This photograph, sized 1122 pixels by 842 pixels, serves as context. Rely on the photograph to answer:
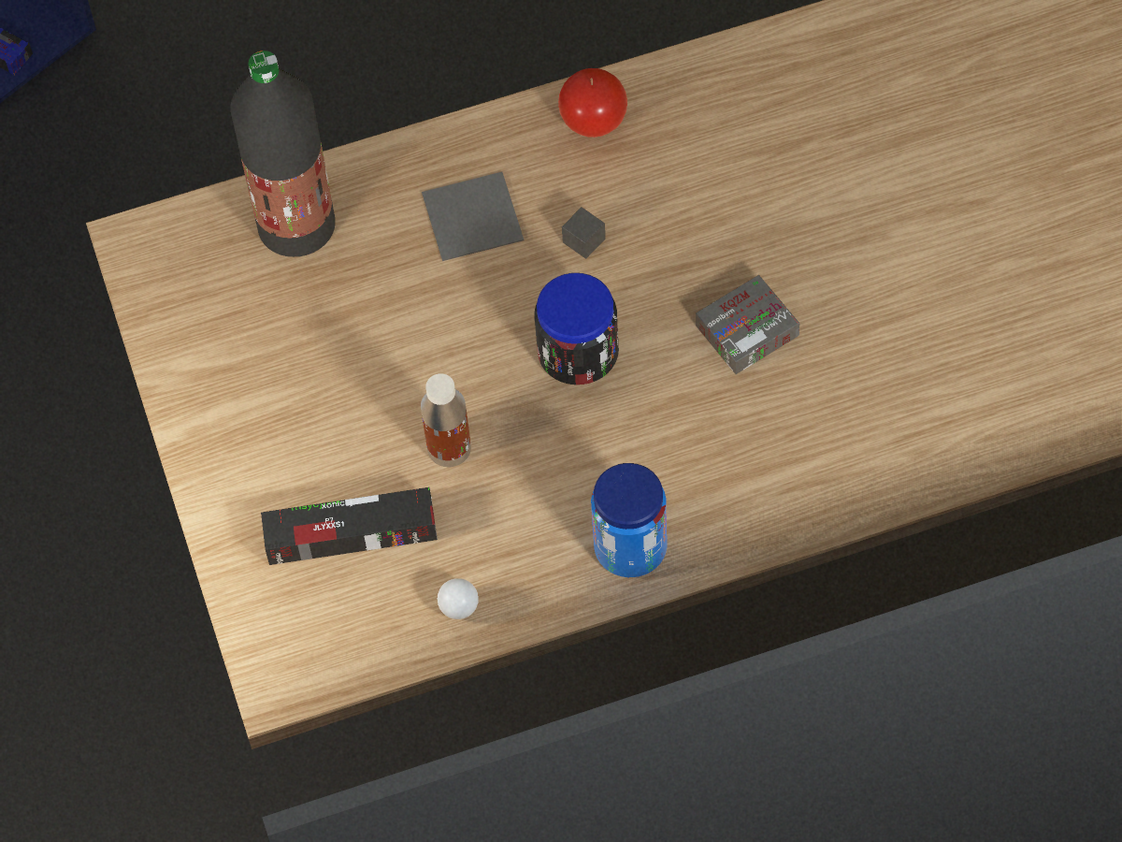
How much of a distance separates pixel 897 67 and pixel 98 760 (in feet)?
4.427

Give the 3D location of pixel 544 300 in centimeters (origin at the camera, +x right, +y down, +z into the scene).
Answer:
(-1.7, -12.8, 341.0)

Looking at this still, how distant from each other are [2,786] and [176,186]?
919 mm

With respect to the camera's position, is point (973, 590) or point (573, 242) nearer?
point (973, 590)

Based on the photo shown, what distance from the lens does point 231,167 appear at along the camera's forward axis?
14.783ft

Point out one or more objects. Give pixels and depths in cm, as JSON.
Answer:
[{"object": "cube", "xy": [583, 232], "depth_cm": 353.0}, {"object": "jar", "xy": [576, 328], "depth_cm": 339.2}]

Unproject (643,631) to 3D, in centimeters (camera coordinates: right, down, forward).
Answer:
(10.7, 27.3, 413.1)

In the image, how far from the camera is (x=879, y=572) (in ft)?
13.647

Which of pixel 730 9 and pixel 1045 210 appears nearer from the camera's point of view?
pixel 1045 210

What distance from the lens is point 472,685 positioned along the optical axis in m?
4.105

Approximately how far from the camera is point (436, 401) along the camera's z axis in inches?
130.96

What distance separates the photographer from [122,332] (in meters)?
3.531

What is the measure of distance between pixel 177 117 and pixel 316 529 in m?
1.343

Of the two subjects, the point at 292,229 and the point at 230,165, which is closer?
the point at 292,229

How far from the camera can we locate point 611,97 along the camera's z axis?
3578 millimetres

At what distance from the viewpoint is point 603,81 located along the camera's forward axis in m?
3.582

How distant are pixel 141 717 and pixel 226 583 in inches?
30.61

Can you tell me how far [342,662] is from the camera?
3326mm
